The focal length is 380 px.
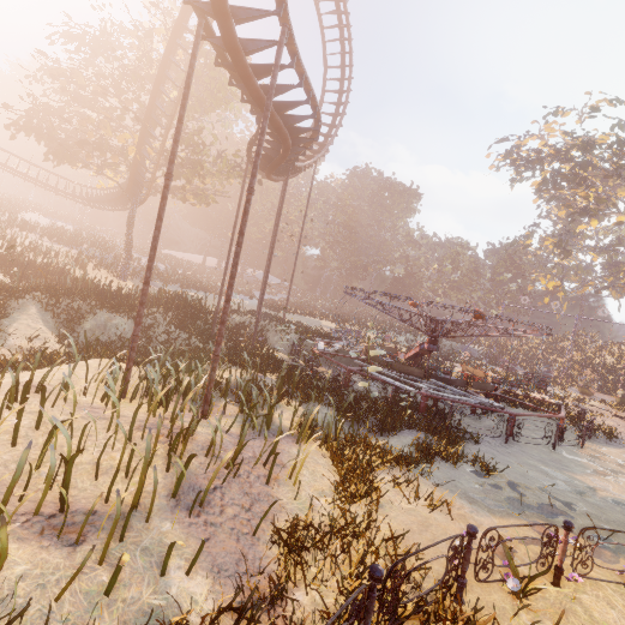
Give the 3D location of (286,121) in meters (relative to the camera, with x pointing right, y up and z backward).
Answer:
(-0.88, 6.29, -12.16)

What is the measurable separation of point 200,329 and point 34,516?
51.0 ft

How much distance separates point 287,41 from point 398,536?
10.4 metres

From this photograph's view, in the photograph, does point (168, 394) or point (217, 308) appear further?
point (217, 308)

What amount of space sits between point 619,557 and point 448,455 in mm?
3621

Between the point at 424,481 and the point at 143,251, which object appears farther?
the point at 143,251

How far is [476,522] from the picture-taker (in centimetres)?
783

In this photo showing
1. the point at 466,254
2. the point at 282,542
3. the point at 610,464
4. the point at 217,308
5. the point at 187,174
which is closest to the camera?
the point at 282,542

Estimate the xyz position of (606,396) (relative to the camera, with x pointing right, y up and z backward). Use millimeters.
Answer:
(24825, -6946, -33729)

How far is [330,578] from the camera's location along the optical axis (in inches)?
217

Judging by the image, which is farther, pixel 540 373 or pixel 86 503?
pixel 540 373

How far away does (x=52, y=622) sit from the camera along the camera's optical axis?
3780mm

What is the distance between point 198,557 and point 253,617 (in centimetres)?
90

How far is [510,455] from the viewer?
1234cm

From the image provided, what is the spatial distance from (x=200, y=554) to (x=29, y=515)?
2.13 metres

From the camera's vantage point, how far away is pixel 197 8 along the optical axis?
316 inches

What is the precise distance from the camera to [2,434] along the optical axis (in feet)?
20.0

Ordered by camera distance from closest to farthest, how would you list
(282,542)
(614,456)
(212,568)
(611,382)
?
1. (212,568)
2. (282,542)
3. (614,456)
4. (611,382)

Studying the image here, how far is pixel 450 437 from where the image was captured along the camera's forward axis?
466 inches

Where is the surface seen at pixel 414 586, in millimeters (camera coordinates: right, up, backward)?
(1411, -3784, -5687)

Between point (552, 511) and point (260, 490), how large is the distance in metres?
6.64

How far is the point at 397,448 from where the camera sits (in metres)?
9.90

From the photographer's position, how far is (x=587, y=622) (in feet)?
18.9
